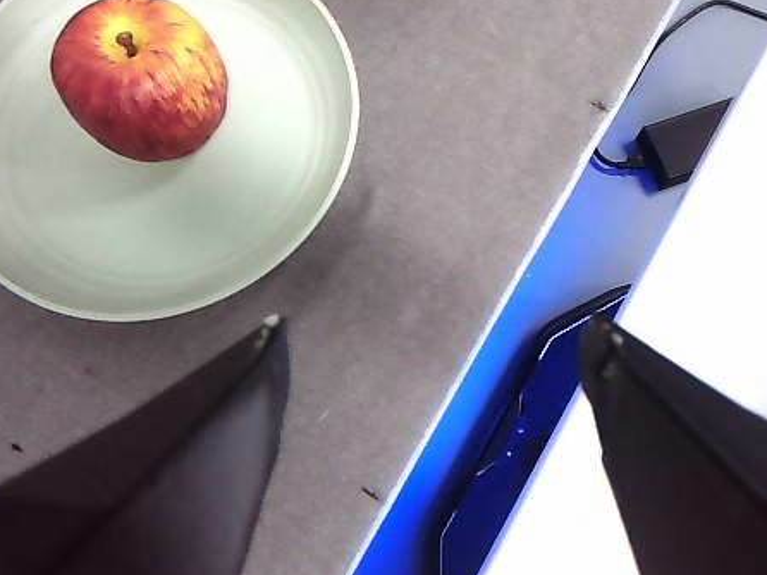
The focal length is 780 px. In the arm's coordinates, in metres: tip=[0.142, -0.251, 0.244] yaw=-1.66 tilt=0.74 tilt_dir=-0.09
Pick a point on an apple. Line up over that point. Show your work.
Apple: pixel (136, 69)
Spot straight below the gripper: (442, 441)
Gap right in the image ≈ -0.128 m
Gap up in the image ≈ 0.146 m
Image right, in the arm's axes = (cos(yaw), sin(yaw)) = (cos(-1.66), sin(-1.66)) = (-0.089, -0.996)
Image up, in the arm's axes = (-sin(yaw), cos(yaw)) = (0.996, -0.089)
Move = gap right × image right + gap up × image up = -0.128 × (-0.089, -0.996) + 0.146 × (0.996, -0.089) = (0.157, 0.114) m
New position = tip + move = (0.142, -0.251) + (0.157, 0.114) = (0.299, -0.137) m
Length of the move = √(0.157² + 0.114²) = 0.194 m
Lined up to begin with (within 0.02 m)? 0.194 ≥ 0.02, so no
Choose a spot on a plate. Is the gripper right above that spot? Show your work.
Plate: pixel (98, 234)
Spot straight below the gripper: (442, 441)
Gap right in the image ≈ -0.164 m
Gap up in the image ≈ 0.096 m
Image right, in the arm's axes = (cos(yaw), sin(yaw)) = (cos(-1.66), sin(-1.66)) = (-0.089, -0.996)
Image up, in the arm's axes = (-sin(yaw), cos(yaw)) = (0.996, -0.089)
Move = gap right × image right + gap up × image up = -0.164 × (-0.089, -0.996) + 0.096 × (0.996, -0.089) = (0.110, 0.155) m
New position = tip + move = (0.142, -0.251) + (0.110, 0.155) = (0.252, -0.096) m
Length of the move = √(0.110² + 0.155²) = 0.190 m
Lined up (within 0.02 m)? 0.190 ≥ 0.02, so no
